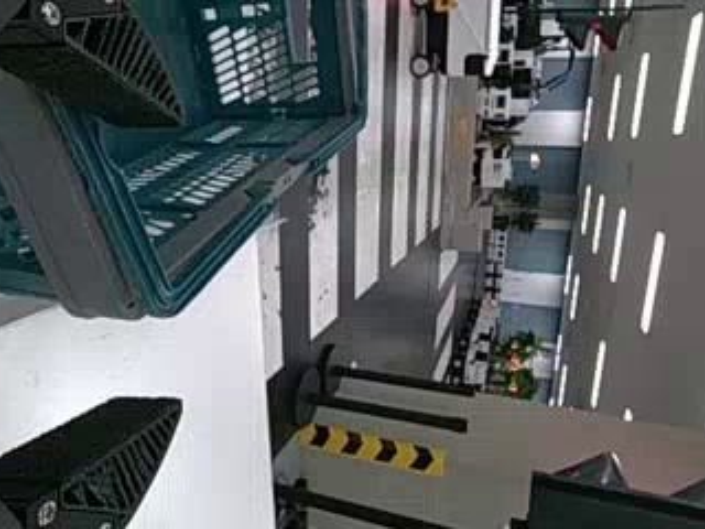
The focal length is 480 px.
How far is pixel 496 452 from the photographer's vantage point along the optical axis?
98.70 inches

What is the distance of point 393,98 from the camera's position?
12.143 ft

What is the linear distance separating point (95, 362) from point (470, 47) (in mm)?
4158

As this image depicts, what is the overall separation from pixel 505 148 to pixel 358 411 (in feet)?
24.74

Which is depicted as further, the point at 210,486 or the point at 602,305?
the point at 602,305

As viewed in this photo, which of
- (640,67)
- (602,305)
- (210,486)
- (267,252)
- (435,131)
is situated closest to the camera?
(210,486)

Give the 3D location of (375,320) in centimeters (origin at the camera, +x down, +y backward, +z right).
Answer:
(45.7, -390.4, 19.1)

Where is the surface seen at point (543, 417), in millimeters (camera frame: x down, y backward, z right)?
(907, -2799, 1128)

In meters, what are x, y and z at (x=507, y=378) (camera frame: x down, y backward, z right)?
(2.364, -9.882, 3.236)

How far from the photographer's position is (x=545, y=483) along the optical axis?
5.177ft

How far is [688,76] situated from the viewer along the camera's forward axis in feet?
16.75

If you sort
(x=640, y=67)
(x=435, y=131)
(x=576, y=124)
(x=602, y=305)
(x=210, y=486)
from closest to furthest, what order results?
(x=210, y=486) < (x=435, y=131) < (x=640, y=67) < (x=602, y=305) < (x=576, y=124)

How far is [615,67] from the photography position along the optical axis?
30.718 ft

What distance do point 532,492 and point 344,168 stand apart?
2.00 m

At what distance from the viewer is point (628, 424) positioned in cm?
273.7

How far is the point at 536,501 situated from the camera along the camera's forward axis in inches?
62.20

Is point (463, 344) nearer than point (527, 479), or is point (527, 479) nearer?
point (527, 479)

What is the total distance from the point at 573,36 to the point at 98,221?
21.762 ft

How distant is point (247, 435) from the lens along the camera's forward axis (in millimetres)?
600

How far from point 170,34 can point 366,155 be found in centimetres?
292.2

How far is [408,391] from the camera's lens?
3.18 metres

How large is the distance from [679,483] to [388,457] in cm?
141.4

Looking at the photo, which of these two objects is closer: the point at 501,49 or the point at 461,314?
the point at 501,49
